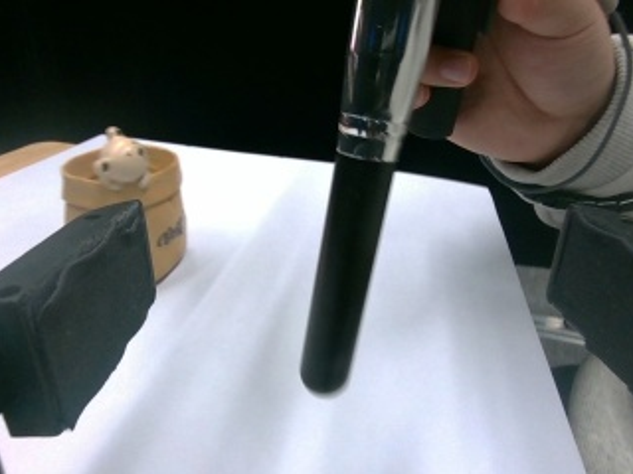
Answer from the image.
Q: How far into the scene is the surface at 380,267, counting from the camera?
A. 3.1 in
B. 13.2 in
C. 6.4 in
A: B
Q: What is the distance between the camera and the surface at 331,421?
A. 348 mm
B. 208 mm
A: B
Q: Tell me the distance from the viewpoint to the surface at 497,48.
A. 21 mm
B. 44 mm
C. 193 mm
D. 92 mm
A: C
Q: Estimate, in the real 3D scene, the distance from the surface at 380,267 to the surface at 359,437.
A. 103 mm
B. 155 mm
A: B
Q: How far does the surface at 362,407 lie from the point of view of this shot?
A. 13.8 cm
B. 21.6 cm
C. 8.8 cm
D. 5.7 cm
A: B
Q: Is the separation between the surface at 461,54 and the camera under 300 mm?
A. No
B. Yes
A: B
